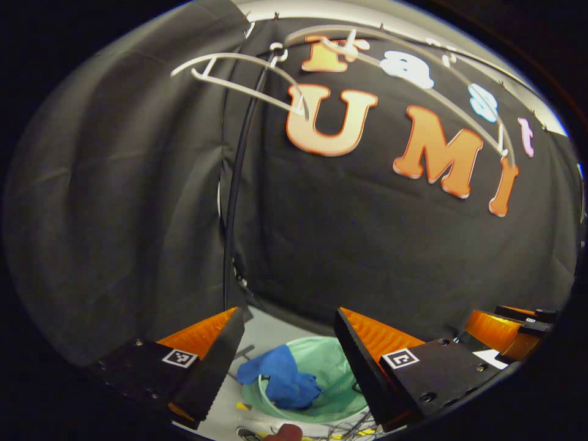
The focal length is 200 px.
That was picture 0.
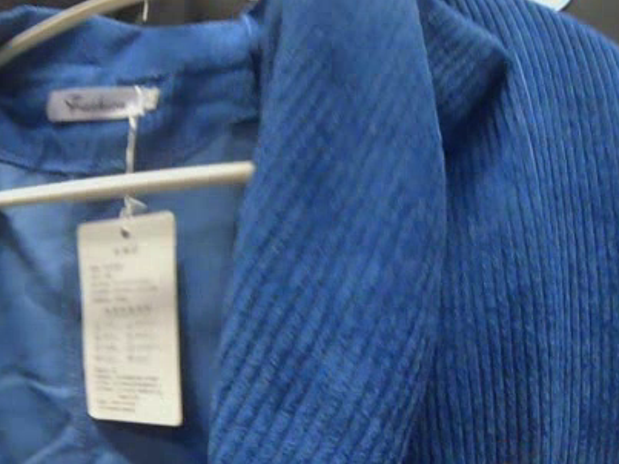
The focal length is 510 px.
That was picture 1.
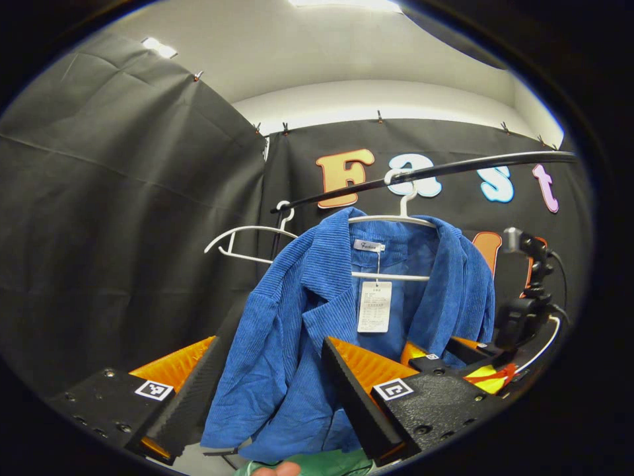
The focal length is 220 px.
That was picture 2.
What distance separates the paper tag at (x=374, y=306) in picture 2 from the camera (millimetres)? 287 millimeters
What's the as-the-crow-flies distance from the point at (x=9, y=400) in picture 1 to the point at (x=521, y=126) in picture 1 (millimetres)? 235 millimeters
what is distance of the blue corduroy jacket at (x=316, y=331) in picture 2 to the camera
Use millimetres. 237 millimeters
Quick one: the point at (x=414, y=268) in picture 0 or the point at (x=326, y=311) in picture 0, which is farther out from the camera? the point at (x=326, y=311) in picture 0
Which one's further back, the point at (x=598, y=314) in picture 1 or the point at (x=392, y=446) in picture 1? the point at (x=598, y=314) in picture 1
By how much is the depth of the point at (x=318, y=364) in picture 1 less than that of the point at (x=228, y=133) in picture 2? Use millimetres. 712 millimeters
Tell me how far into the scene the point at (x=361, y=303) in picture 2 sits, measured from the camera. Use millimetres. 297 millimeters
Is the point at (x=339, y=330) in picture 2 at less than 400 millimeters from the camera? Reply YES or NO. YES
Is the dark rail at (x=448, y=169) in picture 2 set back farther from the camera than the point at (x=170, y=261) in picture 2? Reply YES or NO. NO
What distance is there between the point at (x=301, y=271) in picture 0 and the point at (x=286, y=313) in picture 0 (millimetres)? 308 millimeters
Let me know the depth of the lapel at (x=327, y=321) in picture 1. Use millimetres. 102 millimeters
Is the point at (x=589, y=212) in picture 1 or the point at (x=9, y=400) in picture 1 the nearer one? the point at (x=589, y=212) in picture 1
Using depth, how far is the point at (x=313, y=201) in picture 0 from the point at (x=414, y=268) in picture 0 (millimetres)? 473 millimeters
